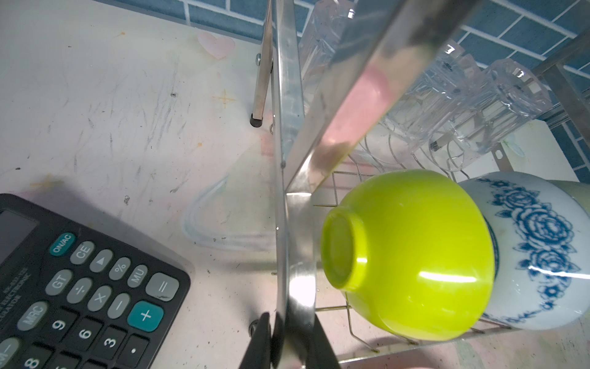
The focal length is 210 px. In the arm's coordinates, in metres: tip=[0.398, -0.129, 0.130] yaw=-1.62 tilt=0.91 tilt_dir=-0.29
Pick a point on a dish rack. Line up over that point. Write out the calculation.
Dish rack: pixel (312, 151)
Going straight down, the gripper lands at: (285, 321)
Error right in the picture ≈ -0.005 m (as if seen from straight overhead; perspective puts the point's pixel right of the landing spot)
Error up in the picture ≈ 0.050 m
Picture right, in the arm's axes = (cos(yaw), sin(yaw)) = (cos(-1.62), sin(-1.62)) = (-0.049, -0.999)
Picture up, in the arm's axes = (-sin(yaw), cos(yaw)) = (0.999, -0.049)
Move = error right × picture right + error up × picture up = -0.005 × (-0.049, -0.999) + 0.050 × (0.999, -0.049) = (0.050, 0.003) m
Goal = tip + move = (0.398, -0.129) + (0.050, 0.003) = (0.448, -0.126) m
Length of the move = √(0.050² + 0.003²) = 0.050 m
Lined up to begin with (within 0.02 m)? 0.050 ≥ 0.02, so no
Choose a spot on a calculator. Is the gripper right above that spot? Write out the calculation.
Calculator: pixel (91, 297)
Going straight down, the gripper lands at: (285, 321)
Error right in the picture ≈ -0.121 m
Error up in the picture ≈ 0.011 m
Picture right, in the arm's axes = (cos(yaw), sin(yaw)) = (cos(-1.62), sin(-1.62)) = (-0.049, -0.999)
Picture up, in the arm's axes = (-sin(yaw), cos(yaw)) = (0.999, -0.049)
Move = error right × picture right + error up × picture up = -0.121 × (-0.049, -0.999) + 0.011 × (0.999, -0.049) = (0.017, 0.120) m
Goal = tip + move = (0.398, -0.129) + (0.017, 0.120) = (0.415, -0.009) m
Length of the move = √(0.017² + 0.120²) = 0.121 m
Lined up (within 0.02 m)? 0.121 ≥ 0.02, so no
